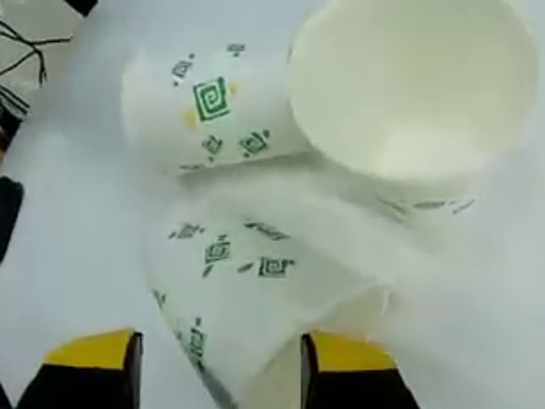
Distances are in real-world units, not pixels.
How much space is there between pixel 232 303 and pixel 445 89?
0.299 ft

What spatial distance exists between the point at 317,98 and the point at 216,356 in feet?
0.274

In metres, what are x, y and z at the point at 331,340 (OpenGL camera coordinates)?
(0.019, -0.042, -0.108)

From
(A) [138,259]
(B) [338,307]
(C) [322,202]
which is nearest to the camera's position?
(B) [338,307]

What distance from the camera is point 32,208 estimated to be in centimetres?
29.8

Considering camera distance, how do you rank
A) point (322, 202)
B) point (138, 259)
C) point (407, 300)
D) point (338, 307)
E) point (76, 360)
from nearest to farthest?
point (76, 360), point (338, 307), point (407, 300), point (322, 202), point (138, 259)

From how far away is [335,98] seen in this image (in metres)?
0.101

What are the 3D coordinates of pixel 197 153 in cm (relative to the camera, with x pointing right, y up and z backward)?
(-3.5, 2.4, -17.1)

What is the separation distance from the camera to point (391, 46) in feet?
0.333

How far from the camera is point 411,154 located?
3.65 inches

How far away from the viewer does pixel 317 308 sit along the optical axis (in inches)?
4.11

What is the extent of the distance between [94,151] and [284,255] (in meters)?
0.223

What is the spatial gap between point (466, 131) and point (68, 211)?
283 mm

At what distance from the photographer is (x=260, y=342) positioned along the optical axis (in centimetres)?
10.4

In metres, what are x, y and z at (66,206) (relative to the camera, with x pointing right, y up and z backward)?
(-0.168, -0.005, -0.272)

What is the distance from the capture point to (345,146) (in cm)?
9.6

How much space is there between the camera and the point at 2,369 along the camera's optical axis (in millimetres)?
252

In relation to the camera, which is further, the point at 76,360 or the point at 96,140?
the point at 96,140

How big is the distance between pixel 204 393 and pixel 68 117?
0.287 meters

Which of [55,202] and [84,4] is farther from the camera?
[84,4]

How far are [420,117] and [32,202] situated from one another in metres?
0.338

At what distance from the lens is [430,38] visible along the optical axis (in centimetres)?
9.8

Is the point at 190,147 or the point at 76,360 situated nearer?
the point at 76,360
